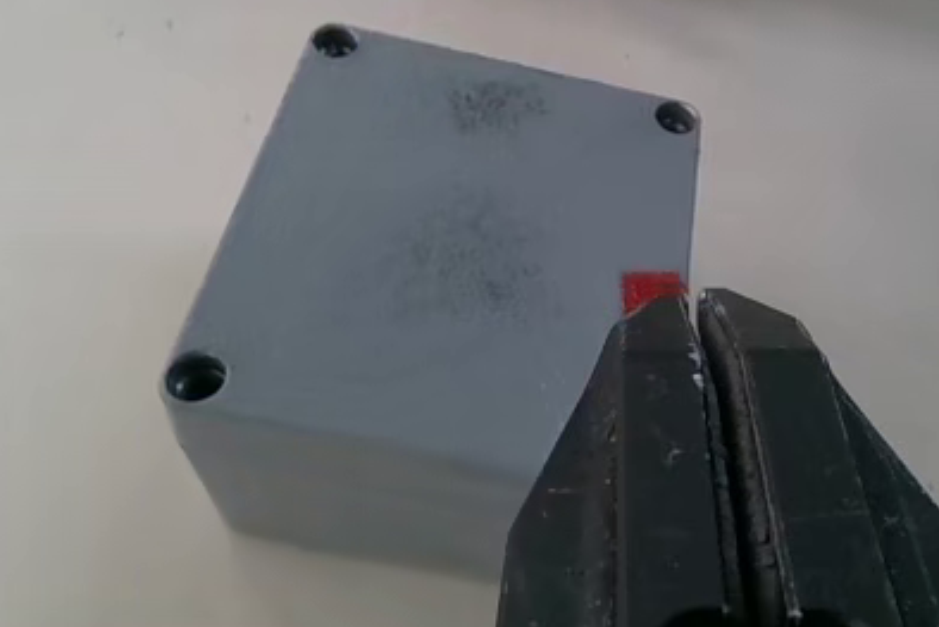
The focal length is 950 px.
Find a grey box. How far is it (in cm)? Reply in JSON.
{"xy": [451, 215], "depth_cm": 14.0}
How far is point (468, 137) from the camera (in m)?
0.15
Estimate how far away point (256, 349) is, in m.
0.12
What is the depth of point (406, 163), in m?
0.14
